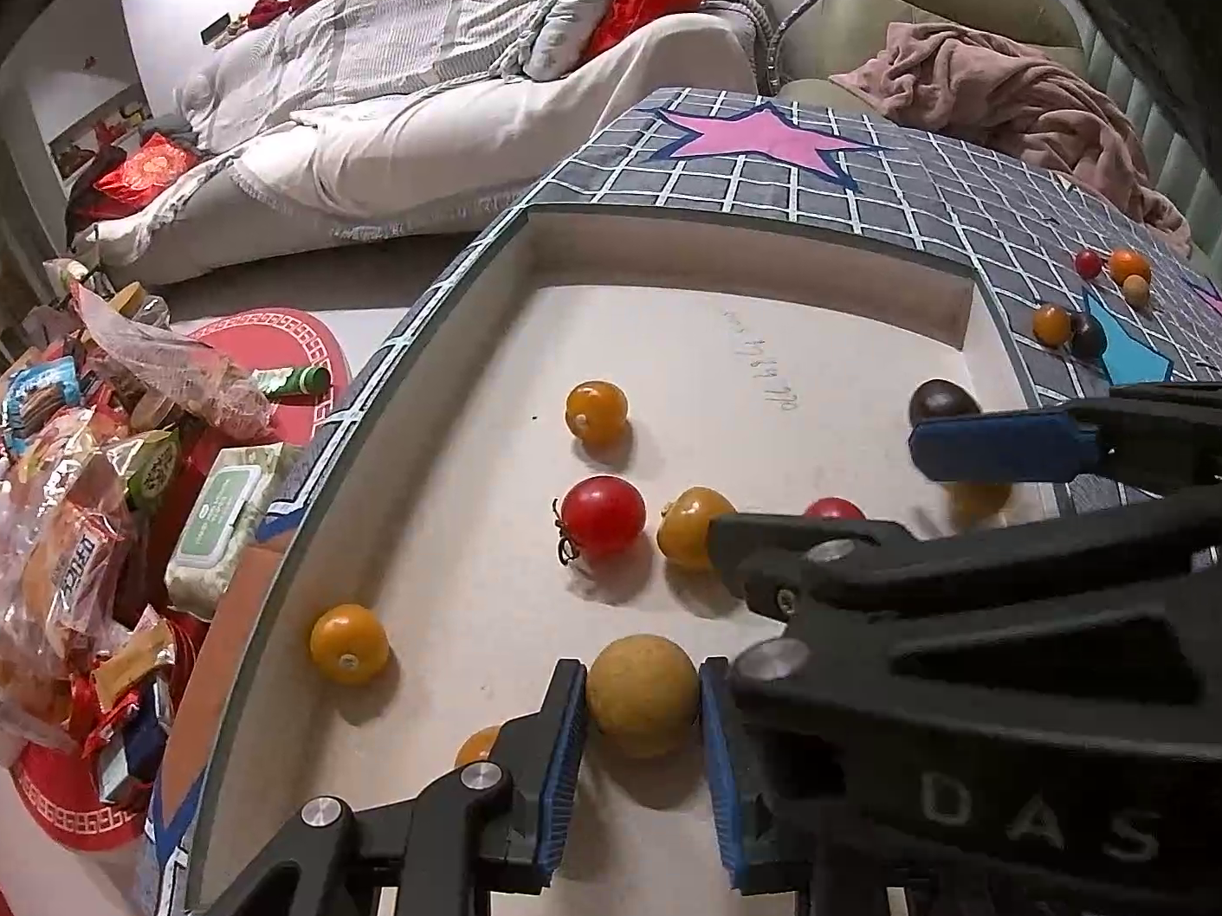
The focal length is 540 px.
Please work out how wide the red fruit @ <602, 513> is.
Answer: 23 mm
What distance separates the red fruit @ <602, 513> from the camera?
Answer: 135 mm or so.
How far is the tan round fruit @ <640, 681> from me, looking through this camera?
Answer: 107 mm.
